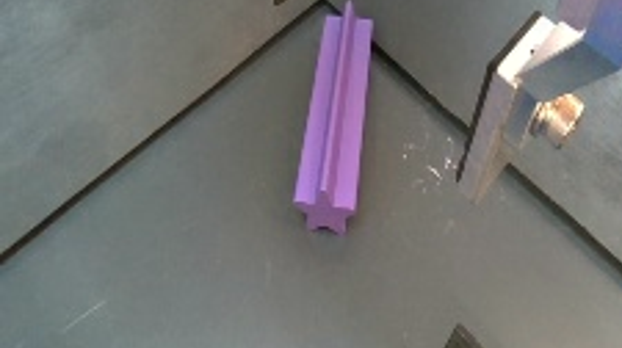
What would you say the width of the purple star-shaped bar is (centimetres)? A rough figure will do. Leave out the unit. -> 4
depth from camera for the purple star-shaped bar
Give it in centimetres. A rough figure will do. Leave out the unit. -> 30
